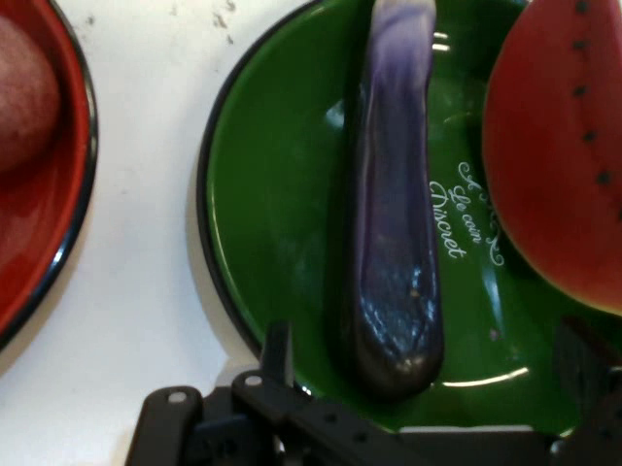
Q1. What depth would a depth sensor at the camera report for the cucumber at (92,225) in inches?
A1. The camera can't see the cucumber from here.

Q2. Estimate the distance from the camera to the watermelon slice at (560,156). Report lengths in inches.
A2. 9.7 inches.

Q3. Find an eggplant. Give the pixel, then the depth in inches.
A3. (394,234), 9.3 inches

